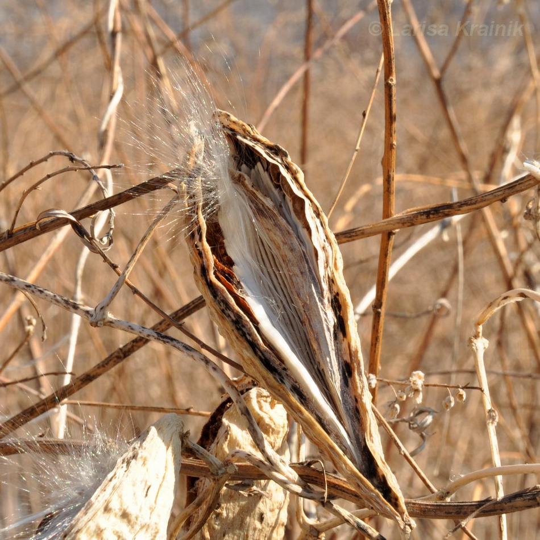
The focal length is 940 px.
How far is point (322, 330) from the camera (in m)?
0.187
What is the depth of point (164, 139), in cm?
21.9
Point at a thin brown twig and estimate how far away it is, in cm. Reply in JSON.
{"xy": [358, 138], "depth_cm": 22.8}
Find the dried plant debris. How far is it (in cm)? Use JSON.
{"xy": [287, 304], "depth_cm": 19.1}
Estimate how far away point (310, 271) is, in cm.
18.9
